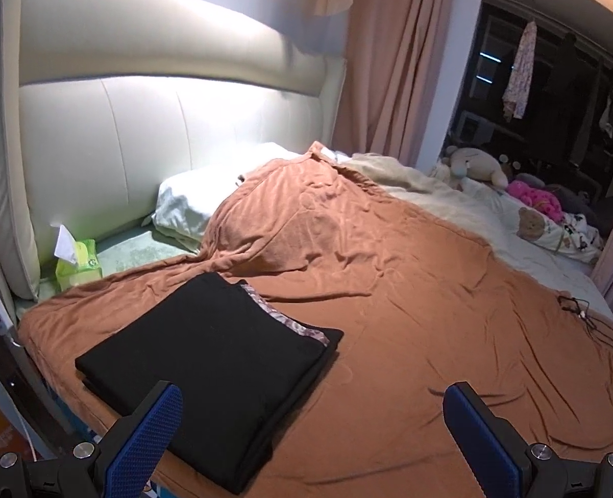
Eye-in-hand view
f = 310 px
**Find the real distance, not the image one, between the spot at pixel (497, 234) and the spot at pixel (80, 263).**
The 3D distance between the spot at pixel (497, 234) and the spot at pixel (80, 263) comes to 1.344 m.

**Find the real distance, not the image one, between the spot at pixel (249, 127) and the spot at pixel (251, 381).**
The 3D distance between the spot at pixel (249, 127) and the spot at pixel (251, 381) comes to 0.882 m.

**Find the real distance, not the image one, between the spot at pixel (278, 345) and the spot at pixel (576, 296).**
The 3D distance between the spot at pixel (278, 345) and the spot at pixel (576, 296) comes to 1.317 m.

**In this picture, how far from the camera is the spot at pixel (497, 234)?**
The spot at pixel (497, 234) has a depth from the camera of 1.105 m.

**the camera and the spot at pixel (278, 345) less than 1 m apart? True or false?**
True

